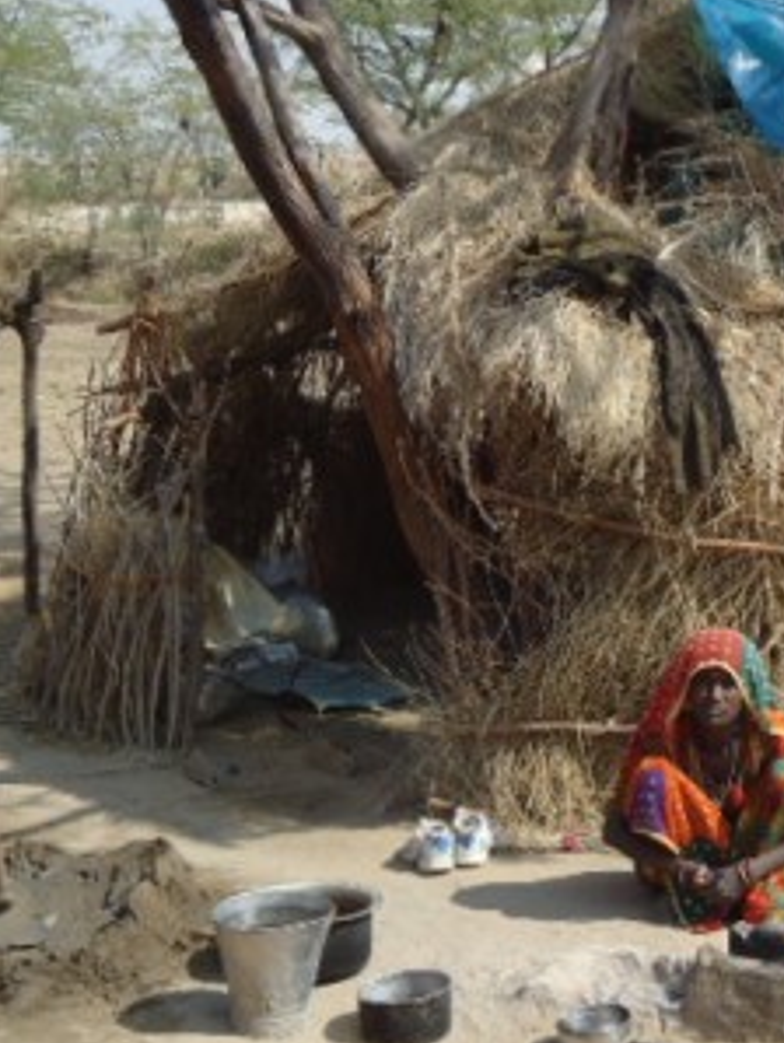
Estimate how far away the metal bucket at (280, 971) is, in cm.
422.7
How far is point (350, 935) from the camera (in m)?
4.562
